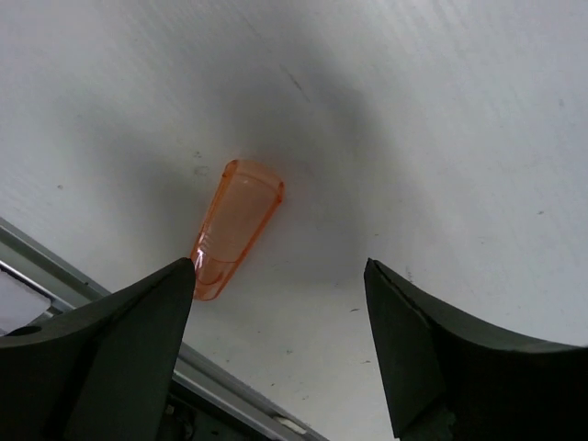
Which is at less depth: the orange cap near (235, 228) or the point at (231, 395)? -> the orange cap near (235, 228)
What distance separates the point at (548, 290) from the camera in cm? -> 19.0 cm
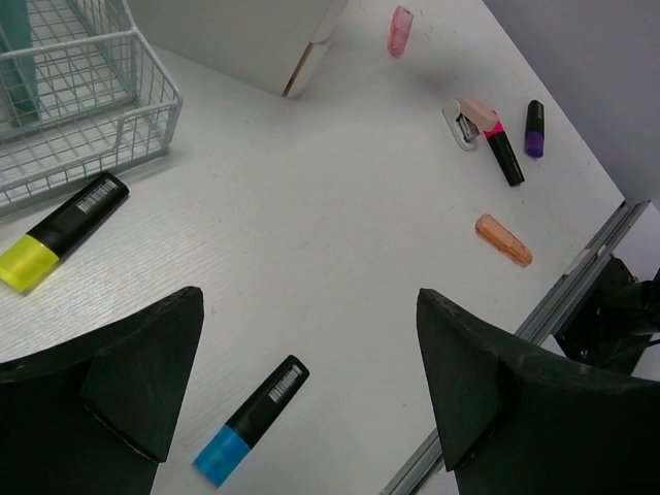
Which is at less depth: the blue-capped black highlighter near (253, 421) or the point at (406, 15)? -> the blue-capped black highlighter near (253, 421)
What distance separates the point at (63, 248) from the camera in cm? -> 28.6 cm
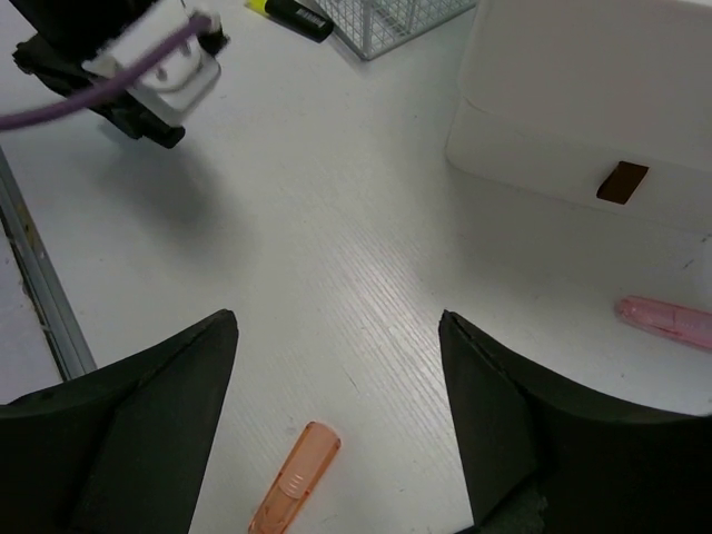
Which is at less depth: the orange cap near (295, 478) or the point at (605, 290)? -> the orange cap near (295, 478)
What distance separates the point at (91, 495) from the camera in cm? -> 6.8 cm
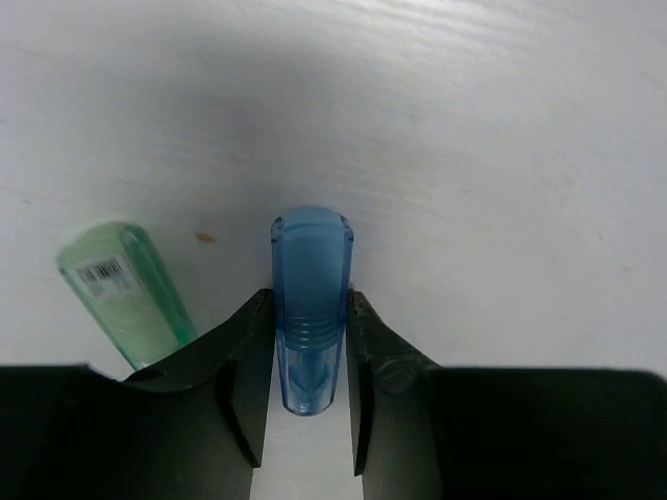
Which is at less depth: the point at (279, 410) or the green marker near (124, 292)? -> the green marker near (124, 292)
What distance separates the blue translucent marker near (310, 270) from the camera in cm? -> 13.1 cm
